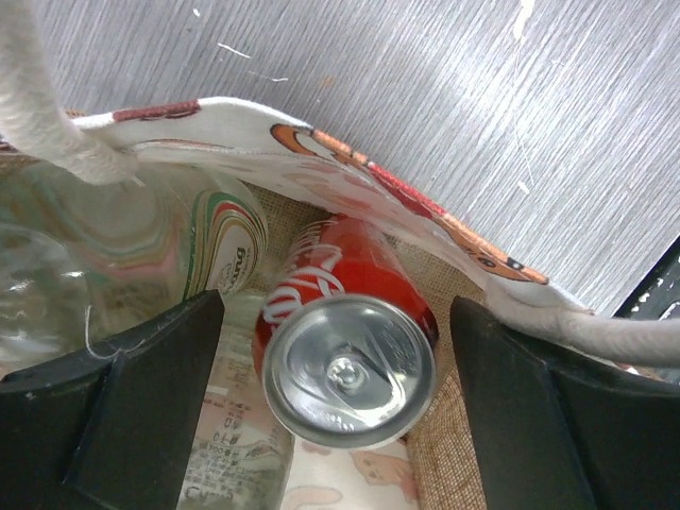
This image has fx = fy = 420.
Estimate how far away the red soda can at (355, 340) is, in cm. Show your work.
Real size ≈ 5.8 cm
Opposite edges: (266, 299), (433, 376)
Apparent size = √((433 - 266)² + (376 - 299)²) = 184 px
Distance = focal length × real size / apparent size = 420 × 5.8 / 184 = 13.2 cm
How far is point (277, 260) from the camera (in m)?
0.24
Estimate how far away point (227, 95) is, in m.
0.21
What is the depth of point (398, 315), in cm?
12.4
